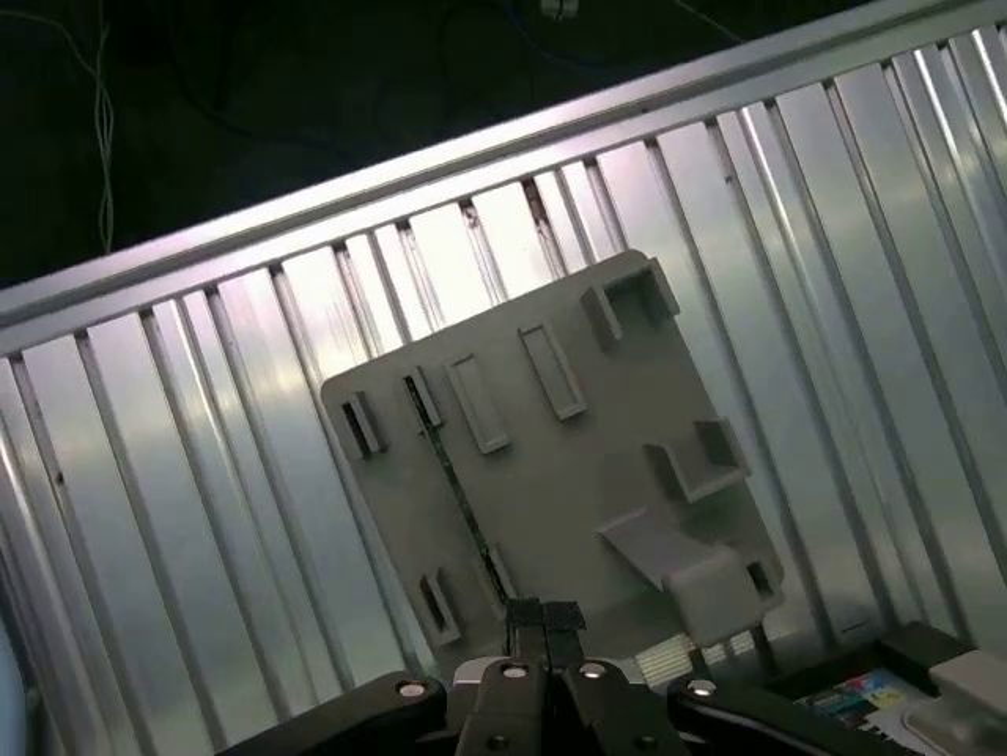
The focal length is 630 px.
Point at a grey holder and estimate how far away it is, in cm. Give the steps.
Pixel: (600, 465)
Opposite edges: (483, 314), (630, 654)
Apparent size = sqrt((630 - 483)^2 + (654 - 314)^2) = 370 px
Physical size: about 21.4 cm
Depth = focal length * physical size / apparent size = 630 * 21.4 / 370 = 36.4 cm
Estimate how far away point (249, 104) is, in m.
1.18
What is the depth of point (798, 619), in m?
0.37
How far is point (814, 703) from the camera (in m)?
0.34
